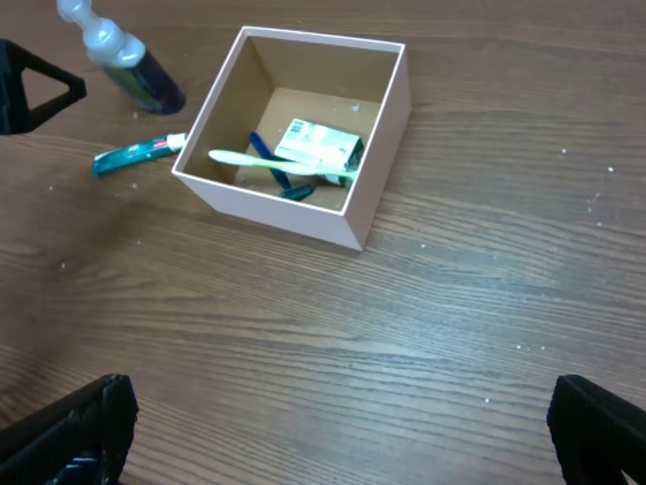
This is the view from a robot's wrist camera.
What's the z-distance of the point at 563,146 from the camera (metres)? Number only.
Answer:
0.452
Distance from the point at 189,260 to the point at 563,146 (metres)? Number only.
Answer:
0.434
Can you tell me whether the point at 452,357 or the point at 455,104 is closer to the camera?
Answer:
point at 452,357
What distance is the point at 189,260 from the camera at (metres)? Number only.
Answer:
0.517
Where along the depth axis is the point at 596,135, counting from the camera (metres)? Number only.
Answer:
0.446
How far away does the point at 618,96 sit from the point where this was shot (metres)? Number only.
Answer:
0.455
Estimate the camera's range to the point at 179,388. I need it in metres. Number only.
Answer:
0.467
